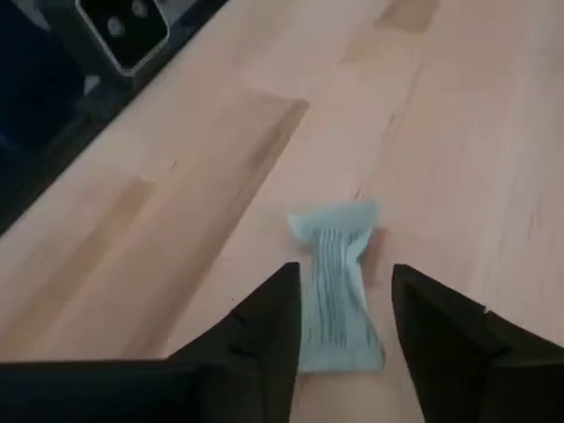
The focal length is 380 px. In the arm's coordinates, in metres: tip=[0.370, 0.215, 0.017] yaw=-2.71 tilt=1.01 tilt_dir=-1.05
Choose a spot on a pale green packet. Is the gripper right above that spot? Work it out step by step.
Pale green packet: pixel (341, 347)
Where the gripper would land: (357, 314)
Offset right in the picture: about -0.006 m
Offset up in the picture: about -0.010 m
Picture right, in the arm's axes = (cos(yaw), sin(yaw)) = (cos(-2.71), sin(-2.71)) = (-0.908, -0.418)
Picture up, in the arm's axes = (-sin(yaw), cos(yaw)) = (0.418, -0.908)
Move = offset right * picture right + offset up * picture up = -0.006 * (-0.908, -0.418) + (-0.010) * (0.418, -0.908) = (0.001, 0.012) m
Goal = tip + move = (0.370, 0.215) + (0.001, 0.012) = (0.371, 0.227) m
Length of the move = sqrt(0.001^2 + 0.012^2) = 0.012 m
Lined up (within 0.02 m)? 0.012 < 0.02, so yes
